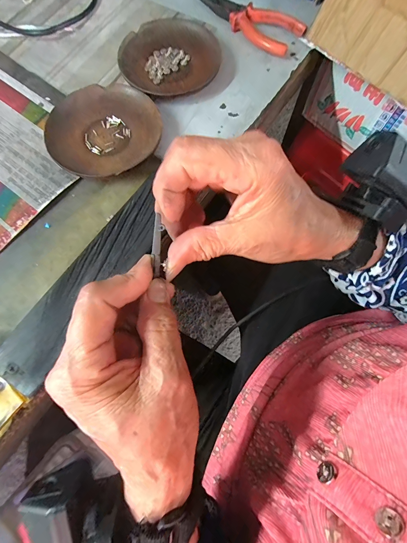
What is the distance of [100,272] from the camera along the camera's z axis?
236mm

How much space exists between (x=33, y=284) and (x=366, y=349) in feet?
0.94

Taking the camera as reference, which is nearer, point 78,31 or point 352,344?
point 352,344

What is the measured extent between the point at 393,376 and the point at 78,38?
48.3 centimetres

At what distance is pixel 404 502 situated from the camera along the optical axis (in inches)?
5.60

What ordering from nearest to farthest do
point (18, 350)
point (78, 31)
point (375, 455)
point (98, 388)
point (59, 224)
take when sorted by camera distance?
point (98, 388) < point (375, 455) < point (18, 350) < point (59, 224) < point (78, 31)

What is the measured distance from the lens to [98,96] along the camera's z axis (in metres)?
0.29

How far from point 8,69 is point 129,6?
0.17m

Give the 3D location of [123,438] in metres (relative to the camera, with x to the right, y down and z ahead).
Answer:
(-0.036, 0.075, 0.122)

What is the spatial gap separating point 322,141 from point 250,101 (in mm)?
217

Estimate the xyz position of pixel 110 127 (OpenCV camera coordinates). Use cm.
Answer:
(-9.9, -15.2, 28.5)

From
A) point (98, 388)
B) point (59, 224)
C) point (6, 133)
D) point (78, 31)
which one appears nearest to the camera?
point (98, 388)

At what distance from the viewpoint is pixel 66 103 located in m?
0.28

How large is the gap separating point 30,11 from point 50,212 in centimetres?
29.9

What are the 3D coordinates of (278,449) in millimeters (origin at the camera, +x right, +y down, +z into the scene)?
(61, 145, 219)

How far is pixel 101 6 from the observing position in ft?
1.14

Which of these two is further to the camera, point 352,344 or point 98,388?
point 352,344

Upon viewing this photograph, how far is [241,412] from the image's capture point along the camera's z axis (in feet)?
0.91

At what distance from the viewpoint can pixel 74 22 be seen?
344 millimetres

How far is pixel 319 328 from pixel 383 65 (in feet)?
0.95

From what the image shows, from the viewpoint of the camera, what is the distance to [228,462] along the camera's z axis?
10.34 inches

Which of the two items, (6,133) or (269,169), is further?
(6,133)

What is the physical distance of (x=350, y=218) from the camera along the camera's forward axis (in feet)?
0.61
